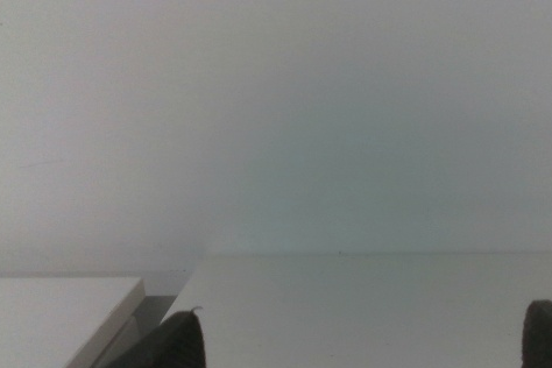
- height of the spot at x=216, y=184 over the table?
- Approx. 9.4 centimetres
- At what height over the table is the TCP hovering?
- Approx. 21.6 centimetres
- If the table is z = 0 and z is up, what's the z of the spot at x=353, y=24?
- Approx. 27.3 centimetres
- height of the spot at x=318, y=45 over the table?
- Approx. 25.3 centimetres
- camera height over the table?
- Approx. 28.7 centimetres
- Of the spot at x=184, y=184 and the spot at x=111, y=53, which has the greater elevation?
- The spot at x=111, y=53
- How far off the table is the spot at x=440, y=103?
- Approx. 18.7 centimetres
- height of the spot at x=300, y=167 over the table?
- Approx. 11.5 centimetres
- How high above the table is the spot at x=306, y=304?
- Approx. 0.0 centimetres
